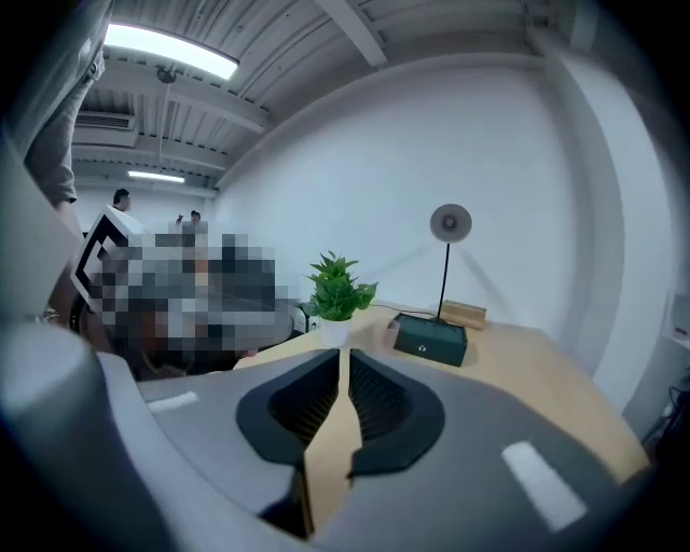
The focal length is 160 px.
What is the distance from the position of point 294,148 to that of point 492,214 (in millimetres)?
1921

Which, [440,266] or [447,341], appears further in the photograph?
[440,266]

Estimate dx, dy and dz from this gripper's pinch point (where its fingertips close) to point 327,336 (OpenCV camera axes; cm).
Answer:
(-4.9, 13.7, 35.3)

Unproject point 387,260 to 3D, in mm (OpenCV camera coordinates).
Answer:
(259, -76, 999)

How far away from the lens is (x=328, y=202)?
1.263 meters

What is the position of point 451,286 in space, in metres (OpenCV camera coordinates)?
(0.565, 0.075, 0.788)

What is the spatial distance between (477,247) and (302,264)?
133.6cm

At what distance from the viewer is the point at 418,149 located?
2.697 ft

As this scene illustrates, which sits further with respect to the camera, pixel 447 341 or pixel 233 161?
pixel 233 161

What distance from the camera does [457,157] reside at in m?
0.702

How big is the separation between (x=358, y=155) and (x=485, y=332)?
4.435ft

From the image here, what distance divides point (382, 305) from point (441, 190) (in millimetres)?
743

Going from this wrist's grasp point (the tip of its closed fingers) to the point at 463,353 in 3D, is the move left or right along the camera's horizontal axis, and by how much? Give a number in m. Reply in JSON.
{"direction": "right", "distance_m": 0.320}

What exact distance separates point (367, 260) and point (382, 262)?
11.0 centimetres

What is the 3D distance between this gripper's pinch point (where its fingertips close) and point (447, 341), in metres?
0.415

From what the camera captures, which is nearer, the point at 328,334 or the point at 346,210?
the point at 328,334

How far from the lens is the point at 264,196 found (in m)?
1.889

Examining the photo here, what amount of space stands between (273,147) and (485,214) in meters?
2.511

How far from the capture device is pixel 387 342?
1.394ft

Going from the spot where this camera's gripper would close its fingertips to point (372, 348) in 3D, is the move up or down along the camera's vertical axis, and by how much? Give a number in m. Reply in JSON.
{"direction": "down", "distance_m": 0.182}

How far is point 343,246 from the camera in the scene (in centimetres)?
119.7

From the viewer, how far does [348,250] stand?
117.0 centimetres

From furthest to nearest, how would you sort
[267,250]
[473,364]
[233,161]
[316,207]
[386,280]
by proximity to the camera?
1. [233,161]
2. [267,250]
3. [316,207]
4. [386,280]
5. [473,364]

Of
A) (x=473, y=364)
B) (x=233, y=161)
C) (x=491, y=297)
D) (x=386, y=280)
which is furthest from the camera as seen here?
(x=233, y=161)

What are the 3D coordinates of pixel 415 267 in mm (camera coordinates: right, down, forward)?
(401, -26, 899)

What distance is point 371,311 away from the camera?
2.674 ft

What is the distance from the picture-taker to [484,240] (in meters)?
0.676
